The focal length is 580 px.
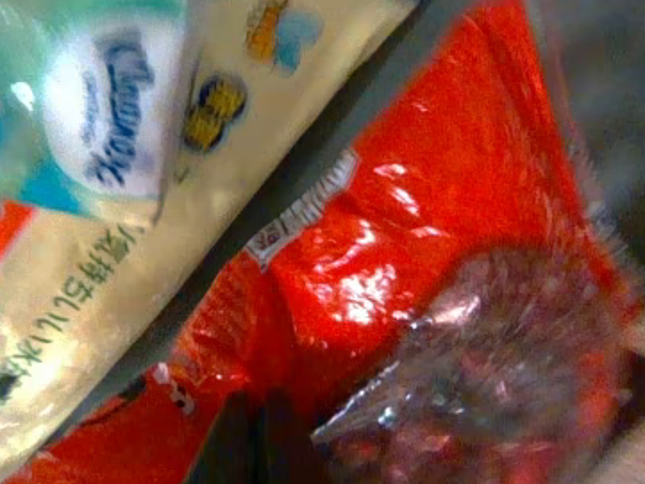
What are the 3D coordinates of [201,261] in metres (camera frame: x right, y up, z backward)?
(-0.033, -0.005, -0.154)

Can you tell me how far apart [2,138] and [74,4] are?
0.03 meters

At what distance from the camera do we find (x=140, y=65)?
99 millimetres

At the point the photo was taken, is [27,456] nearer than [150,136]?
No

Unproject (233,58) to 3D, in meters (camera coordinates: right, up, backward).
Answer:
(-0.021, 0.043, -0.132)

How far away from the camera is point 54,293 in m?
0.13

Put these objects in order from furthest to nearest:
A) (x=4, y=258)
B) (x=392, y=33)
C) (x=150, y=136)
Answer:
(x=392, y=33) → (x=4, y=258) → (x=150, y=136)

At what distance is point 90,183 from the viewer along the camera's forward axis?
0.351ft

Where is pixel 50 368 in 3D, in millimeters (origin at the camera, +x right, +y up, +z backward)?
(-67, -31, -138)

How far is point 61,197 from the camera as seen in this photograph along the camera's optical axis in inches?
4.30

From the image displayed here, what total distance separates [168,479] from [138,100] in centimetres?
8.0

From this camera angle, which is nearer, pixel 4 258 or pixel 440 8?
pixel 4 258

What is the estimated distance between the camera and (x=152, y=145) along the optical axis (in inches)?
4.15

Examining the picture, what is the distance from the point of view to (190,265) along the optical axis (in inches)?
5.75

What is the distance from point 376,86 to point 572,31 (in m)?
0.06

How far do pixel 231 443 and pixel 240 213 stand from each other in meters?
0.09

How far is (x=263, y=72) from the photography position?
0.446ft

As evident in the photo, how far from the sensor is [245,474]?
68 mm

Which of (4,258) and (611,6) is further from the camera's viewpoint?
(611,6)

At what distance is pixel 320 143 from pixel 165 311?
0.206 feet

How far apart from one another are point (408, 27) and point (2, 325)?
0.420 ft

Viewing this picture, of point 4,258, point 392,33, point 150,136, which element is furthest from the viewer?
point 392,33

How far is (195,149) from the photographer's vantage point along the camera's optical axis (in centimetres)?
13.5
